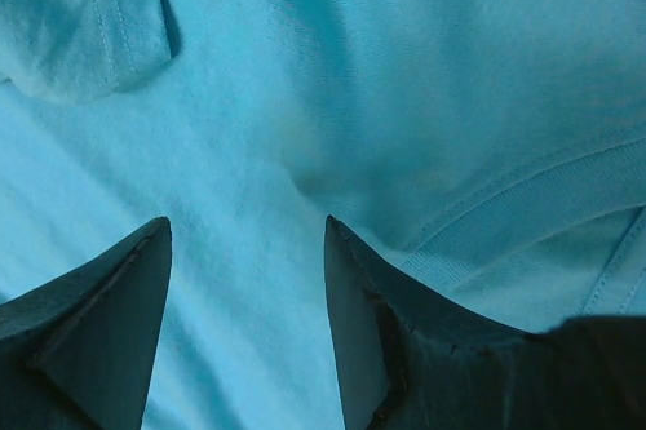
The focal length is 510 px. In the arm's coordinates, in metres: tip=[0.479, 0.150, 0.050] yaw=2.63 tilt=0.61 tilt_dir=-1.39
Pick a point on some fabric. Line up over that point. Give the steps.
Fabric: at (415, 49)
Going straight down, the gripper lands at: (285, 187)
Gap right in the picture ≈ 0.038 m
Gap up in the picture ≈ 0.050 m
Picture right, in the arm's axes = (cos(yaw), sin(yaw)) = (cos(2.63), sin(2.63)) = (-0.872, 0.490)
Picture up, in the arm's axes = (-sin(yaw), cos(yaw)) = (-0.490, -0.872)
Move = gap right * picture right + gap up * picture up = 0.038 * (-0.872, 0.490) + 0.050 * (-0.490, -0.872) = (-0.058, -0.025) m
Goal = tip + move = (0.479, 0.150) + (-0.058, -0.025) = (0.421, 0.125) m
Distance to move = sqrt((-0.058)^2 + (-0.025)^2) = 0.063 m
Lined up before moving (within 0.02 m)? 0.063 >= 0.02, so no
